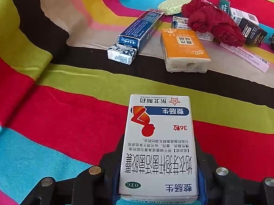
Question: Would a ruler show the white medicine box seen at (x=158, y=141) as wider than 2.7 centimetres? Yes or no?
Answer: yes

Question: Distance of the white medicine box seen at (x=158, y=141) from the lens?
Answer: 0.091 metres

